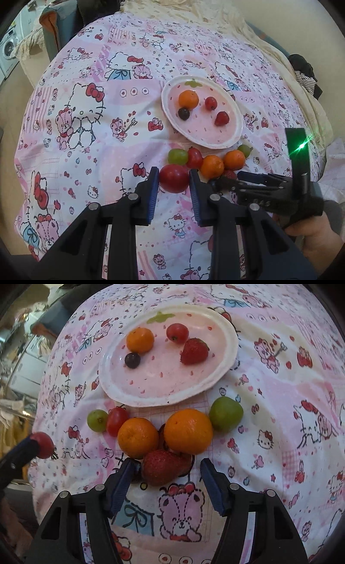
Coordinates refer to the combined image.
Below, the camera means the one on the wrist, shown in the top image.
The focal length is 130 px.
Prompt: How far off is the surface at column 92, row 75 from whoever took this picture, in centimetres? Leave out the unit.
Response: 21.8

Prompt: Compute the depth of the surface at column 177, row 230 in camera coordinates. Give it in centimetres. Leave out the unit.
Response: 14.9

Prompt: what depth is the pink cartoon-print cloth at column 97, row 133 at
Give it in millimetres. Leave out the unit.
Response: 200

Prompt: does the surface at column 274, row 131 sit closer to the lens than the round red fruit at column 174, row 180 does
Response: No.

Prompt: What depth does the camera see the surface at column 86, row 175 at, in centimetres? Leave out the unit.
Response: 15.3

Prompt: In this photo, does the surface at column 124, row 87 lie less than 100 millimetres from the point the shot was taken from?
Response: No.

